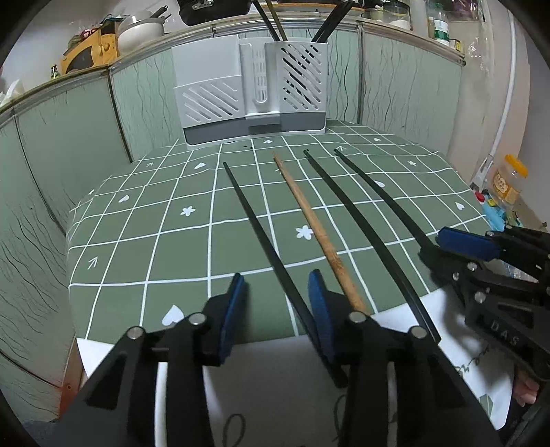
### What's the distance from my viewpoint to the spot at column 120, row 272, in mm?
The camera is 134 mm from the spot at column 120, row 272.

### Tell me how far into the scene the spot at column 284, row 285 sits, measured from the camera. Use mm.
Close to 126 mm.

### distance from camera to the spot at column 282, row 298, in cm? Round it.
Roughly 12 cm from the viewpoint.

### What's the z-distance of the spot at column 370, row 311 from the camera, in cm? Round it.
11 cm, roughly.

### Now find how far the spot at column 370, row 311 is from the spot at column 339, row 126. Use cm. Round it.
It comes to 37 cm.

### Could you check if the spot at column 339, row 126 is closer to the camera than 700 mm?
Yes

